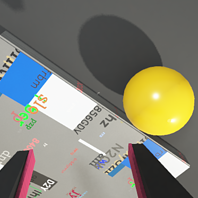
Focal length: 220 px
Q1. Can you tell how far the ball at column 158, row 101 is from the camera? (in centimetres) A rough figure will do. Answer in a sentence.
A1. Along the camera's viewing axis, the ball at column 158, row 101 is 12 centimetres out.

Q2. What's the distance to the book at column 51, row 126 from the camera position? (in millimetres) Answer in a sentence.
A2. The book at column 51, row 126 has a depth from the camera of 154 millimetres.

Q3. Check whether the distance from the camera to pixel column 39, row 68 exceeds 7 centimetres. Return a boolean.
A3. True

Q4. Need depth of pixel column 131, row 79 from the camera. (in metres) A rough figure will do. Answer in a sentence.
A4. Along the camera's viewing axis, pixel column 131, row 79 is 0.13 metres out.

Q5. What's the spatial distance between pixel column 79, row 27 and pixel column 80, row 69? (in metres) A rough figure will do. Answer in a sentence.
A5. The straight-line distance between pixel column 79, row 27 and pixel column 80, row 69 is 0.03 metres.

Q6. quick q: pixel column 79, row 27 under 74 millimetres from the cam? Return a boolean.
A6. False

